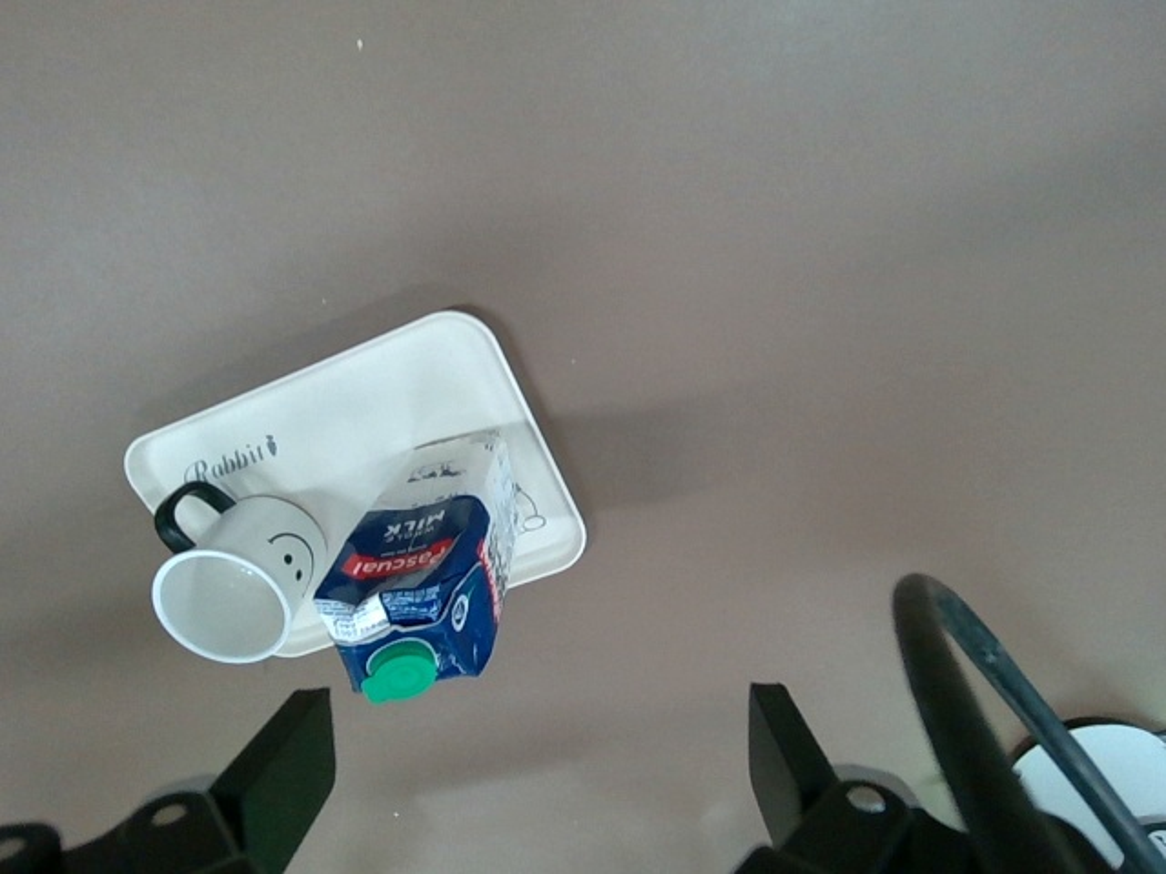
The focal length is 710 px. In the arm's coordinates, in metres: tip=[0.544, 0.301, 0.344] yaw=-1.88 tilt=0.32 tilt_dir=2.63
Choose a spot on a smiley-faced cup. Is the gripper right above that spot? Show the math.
Smiley-faced cup: at (228, 592)
Spot straight below the gripper: (598, 315)
Offset right in the picture ≈ -0.277 m
Offset up in the picture ≈ -0.198 m
Picture right, in the arm's axes = (cos(yaw), sin(yaw)) = (cos(-1.88), sin(-1.88)) = (-0.304, -0.953)
Picture up, in the arm's axes = (-sin(yaw), cos(yaw)) = (0.953, -0.304)
Move = offset right × picture right + offset up × picture up = -0.277 × (-0.304, -0.953) + (-0.198) × (0.953, -0.304) = (-0.104, 0.324) m
New position = tip + move = (0.544, 0.301) + (-0.104, 0.324) = (0.440, 0.625) m
Distance to move = √((-0.104)² + 0.324²) = 0.340 m
Lined up (within 0.02 m)? 0.340 ≥ 0.02, so no
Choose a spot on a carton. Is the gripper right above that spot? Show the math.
Carton: at (418, 589)
Spot straight below the gripper: (598, 315)
Offset right in the picture ≈ -0.076 m
Offset up in the picture ≈ -0.077 m
Picture right, in the arm's axes = (cos(yaw), sin(yaw)) = (cos(-1.88), sin(-1.88)) = (-0.304, -0.953)
Picture up, in the arm's axes = (-sin(yaw), cos(yaw)) = (0.953, -0.304)
Move = offset right × picture right + offset up × picture up = -0.076 × (-0.304, -0.953) + (-0.077) × (0.953, -0.304) = (-0.050, 0.096) m
New position = tip + move = (0.544, 0.301) + (-0.050, 0.096) = (0.494, 0.397) m
Distance to move = √((-0.050)² + 0.096²) = 0.108 m
Lined up (within 0.02 m)? 0.108 ≥ 0.02, so no
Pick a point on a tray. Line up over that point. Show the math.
Tray: at (345, 419)
Spot straight below the gripper: (598, 315)
Offset right in the picture ≈ -0.183 m
Offset up in the picture ≈ -0.074 m
Picture right, in the arm's axes = (cos(yaw), sin(yaw)) = (cos(-1.88), sin(-1.88)) = (-0.304, -0.953)
Picture up, in the arm's axes = (-sin(yaw), cos(yaw)) = (0.953, -0.304)
Move = offset right × picture right + offset up × picture up = -0.183 × (-0.304, -0.953) + (-0.074) × (0.953, -0.304) = (-0.015, 0.197) m
New position = tip + move = (0.544, 0.301) + (-0.015, 0.197) = (0.529, 0.498) m
Distance to move = √((-0.015)² + 0.197²) = 0.198 m
Lined up to begin with (within 0.02 m)? 0.198 ≥ 0.02, so no
